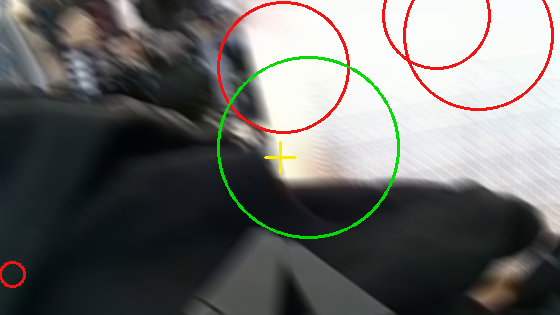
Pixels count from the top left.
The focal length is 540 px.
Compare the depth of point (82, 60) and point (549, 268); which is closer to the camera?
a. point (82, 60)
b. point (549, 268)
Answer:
b
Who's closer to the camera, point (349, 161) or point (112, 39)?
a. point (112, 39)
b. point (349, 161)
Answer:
b
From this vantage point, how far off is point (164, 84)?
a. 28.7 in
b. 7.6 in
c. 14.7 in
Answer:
a
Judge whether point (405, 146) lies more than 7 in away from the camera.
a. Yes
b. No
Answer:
a
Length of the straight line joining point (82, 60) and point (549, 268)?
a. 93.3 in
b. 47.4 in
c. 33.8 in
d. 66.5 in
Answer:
a
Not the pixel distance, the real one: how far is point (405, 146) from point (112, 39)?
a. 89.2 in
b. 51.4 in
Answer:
a
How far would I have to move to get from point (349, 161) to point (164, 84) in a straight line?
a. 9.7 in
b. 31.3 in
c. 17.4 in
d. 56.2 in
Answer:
c
